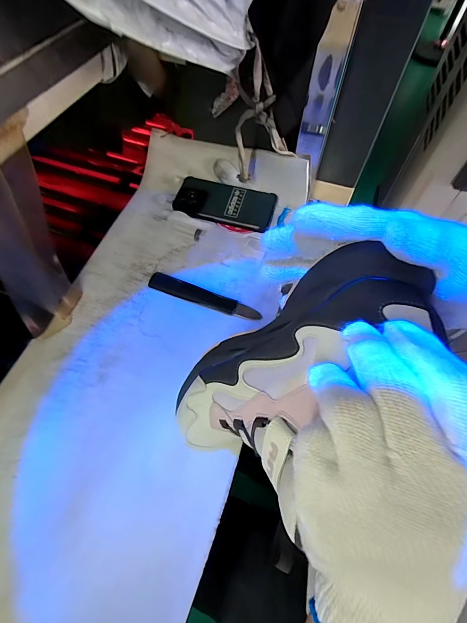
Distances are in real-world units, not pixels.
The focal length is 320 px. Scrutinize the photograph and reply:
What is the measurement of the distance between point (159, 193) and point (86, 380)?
33.8 cm

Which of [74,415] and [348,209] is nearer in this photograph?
[348,209]

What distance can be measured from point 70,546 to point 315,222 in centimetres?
37.9

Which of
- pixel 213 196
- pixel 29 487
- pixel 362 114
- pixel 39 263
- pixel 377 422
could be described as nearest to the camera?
pixel 377 422

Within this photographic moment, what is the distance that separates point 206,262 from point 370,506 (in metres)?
0.406

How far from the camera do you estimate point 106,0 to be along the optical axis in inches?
9.50

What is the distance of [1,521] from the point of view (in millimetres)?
318

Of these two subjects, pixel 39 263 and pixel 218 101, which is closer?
pixel 39 263

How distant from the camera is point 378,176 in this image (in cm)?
116.9

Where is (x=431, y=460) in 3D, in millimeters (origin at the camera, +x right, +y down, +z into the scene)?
(78, 59, 124)

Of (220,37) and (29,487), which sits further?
(29,487)

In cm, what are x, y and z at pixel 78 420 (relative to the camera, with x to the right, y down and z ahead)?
(-18.6, 13.0, 37.6)

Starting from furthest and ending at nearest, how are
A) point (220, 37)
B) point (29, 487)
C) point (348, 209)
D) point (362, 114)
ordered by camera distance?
1. point (362, 114)
2. point (29, 487)
3. point (220, 37)
4. point (348, 209)

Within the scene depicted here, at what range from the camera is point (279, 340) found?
0.242 meters

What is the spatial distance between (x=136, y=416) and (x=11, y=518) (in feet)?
0.491

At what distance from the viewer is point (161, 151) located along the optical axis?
568mm

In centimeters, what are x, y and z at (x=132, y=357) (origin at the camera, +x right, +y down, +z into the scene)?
(-13.3, 6.1, 41.5)

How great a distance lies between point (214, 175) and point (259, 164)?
0.275ft

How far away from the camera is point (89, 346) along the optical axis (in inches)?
16.44

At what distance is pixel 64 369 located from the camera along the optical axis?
0.400m

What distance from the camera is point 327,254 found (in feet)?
0.801

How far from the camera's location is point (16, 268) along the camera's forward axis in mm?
368

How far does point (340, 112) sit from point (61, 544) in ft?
2.073
